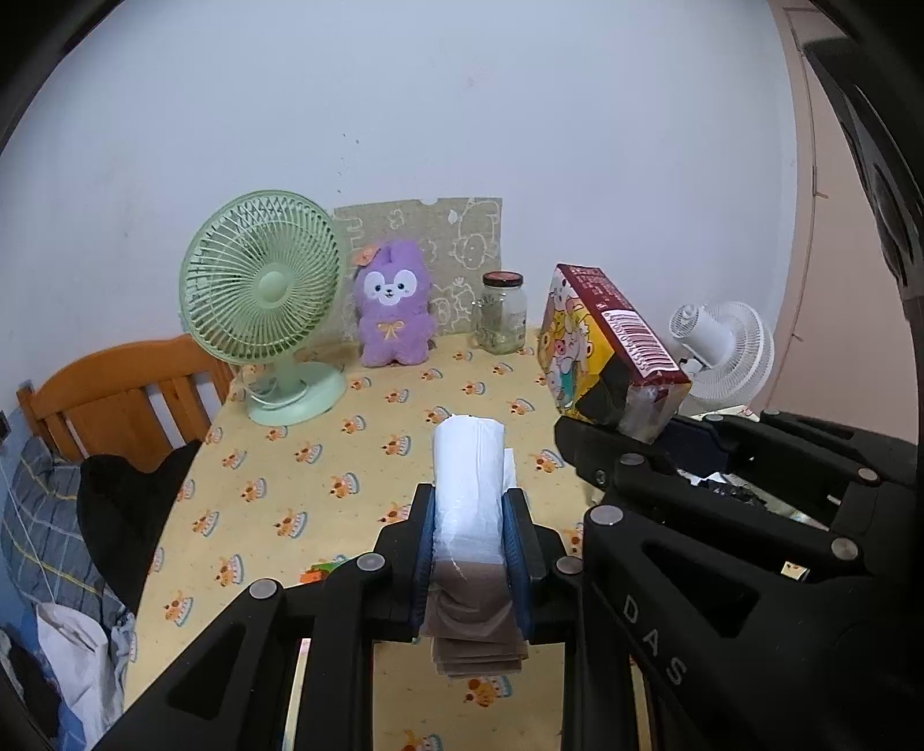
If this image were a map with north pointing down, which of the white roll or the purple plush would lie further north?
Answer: the white roll
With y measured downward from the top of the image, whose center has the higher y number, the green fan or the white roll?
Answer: the white roll
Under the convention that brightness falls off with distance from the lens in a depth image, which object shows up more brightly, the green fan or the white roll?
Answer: the white roll
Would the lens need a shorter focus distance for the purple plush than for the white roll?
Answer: no
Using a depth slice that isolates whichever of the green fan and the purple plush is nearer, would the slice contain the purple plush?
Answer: no
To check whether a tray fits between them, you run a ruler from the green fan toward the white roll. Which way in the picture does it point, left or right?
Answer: right
